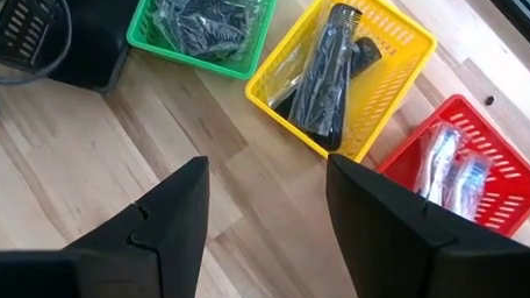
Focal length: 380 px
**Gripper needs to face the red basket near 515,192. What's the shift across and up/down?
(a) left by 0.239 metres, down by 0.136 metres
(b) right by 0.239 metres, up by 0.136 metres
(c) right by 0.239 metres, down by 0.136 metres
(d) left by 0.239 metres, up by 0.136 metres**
c

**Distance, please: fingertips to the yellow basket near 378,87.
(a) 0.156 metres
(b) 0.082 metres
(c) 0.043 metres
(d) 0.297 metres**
d

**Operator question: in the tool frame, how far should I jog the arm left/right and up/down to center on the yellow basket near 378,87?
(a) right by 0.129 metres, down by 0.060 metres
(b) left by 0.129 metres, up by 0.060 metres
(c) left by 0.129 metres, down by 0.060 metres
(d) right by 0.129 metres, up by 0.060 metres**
a

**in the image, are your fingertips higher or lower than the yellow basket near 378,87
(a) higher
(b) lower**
b

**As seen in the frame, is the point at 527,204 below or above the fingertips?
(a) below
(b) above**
a

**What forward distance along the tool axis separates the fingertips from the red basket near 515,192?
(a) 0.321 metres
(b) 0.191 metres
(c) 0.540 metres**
b

